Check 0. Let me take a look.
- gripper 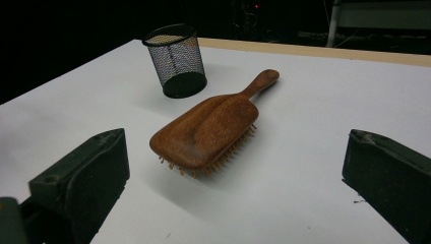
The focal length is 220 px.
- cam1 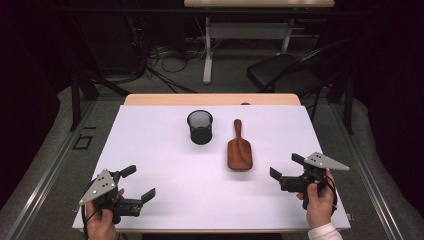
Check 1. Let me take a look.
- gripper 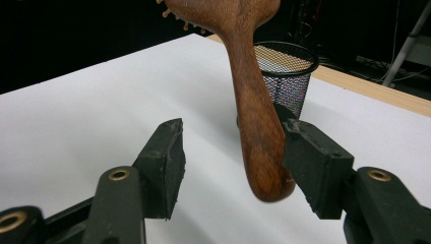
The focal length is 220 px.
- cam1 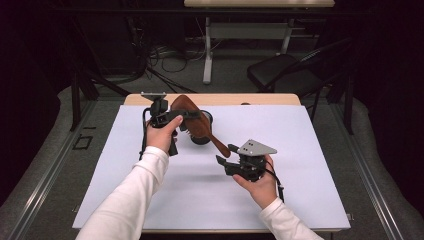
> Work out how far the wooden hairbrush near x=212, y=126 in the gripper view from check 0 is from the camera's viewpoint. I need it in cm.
24.2 centimetres
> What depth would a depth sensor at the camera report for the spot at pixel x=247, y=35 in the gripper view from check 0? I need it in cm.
188.9 centimetres
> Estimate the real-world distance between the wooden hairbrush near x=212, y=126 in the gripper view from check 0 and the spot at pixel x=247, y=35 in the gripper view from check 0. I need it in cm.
183.0 centimetres
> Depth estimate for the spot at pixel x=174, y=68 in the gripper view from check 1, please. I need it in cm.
43.9 centimetres
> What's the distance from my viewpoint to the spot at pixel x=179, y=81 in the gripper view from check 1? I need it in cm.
39.9 centimetres
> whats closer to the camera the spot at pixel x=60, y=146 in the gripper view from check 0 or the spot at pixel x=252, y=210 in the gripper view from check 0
The spot at pixel x=252, y=210 in the gripper view from check 0
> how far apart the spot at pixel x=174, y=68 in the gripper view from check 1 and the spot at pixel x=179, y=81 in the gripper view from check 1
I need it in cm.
5.4 centimetres
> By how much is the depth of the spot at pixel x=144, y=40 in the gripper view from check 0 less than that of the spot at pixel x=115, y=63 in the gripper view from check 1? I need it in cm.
11.9 centimetres
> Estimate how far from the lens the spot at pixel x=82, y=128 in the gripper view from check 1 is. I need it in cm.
30.7 centimetres
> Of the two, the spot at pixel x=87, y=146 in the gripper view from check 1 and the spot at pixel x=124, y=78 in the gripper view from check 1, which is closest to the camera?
The spot at pixel x=87, y=146 in the gripper view from check 1
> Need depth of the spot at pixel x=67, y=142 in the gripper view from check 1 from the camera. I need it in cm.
28.7 centimetres
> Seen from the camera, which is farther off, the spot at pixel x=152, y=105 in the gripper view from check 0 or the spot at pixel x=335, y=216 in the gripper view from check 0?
The spot at pixel x=152, y=105 in the gripper view from check 0
